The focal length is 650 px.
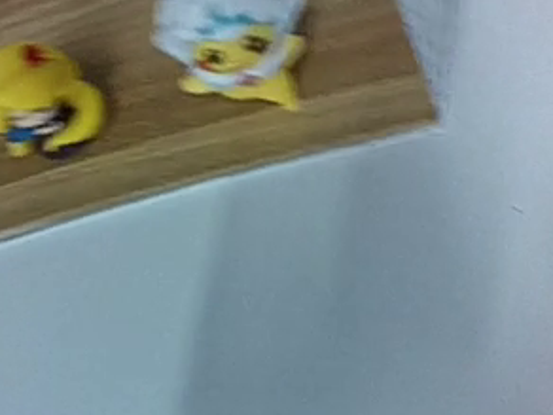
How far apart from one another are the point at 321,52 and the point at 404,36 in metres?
0.034

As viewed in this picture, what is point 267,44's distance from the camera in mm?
215

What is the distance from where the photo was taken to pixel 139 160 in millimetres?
251

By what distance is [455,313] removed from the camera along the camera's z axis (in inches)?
8.80

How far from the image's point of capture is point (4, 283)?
255 millimetres

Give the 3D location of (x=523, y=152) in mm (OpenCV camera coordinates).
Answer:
(95, -23, 240)

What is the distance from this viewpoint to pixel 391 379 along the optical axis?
0.219 metres

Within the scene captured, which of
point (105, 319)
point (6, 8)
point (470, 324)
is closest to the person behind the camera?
point (470, 324)

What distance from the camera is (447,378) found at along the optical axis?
0.216 m

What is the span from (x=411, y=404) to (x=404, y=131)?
101 mm

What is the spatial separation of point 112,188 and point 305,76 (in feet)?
0.284

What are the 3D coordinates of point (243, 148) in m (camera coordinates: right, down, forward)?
(-0.012, -0.022, 0.246)

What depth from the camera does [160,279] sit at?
245 millimetres

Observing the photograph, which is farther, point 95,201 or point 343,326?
point 95,201

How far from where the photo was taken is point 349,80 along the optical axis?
9.76 inches

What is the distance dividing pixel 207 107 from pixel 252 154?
0.091 ft

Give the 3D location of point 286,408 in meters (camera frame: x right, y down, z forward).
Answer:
(0.004, 0.070, 0.222)

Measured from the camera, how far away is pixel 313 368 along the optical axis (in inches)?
8.85

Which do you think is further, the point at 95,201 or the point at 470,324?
the point at 95,201

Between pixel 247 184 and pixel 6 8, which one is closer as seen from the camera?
pixel 247 184

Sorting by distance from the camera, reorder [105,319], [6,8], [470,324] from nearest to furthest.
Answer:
[470,324] → [105,319] → [6,8]

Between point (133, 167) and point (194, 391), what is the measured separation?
8.9 cm

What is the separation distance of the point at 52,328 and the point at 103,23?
134mm
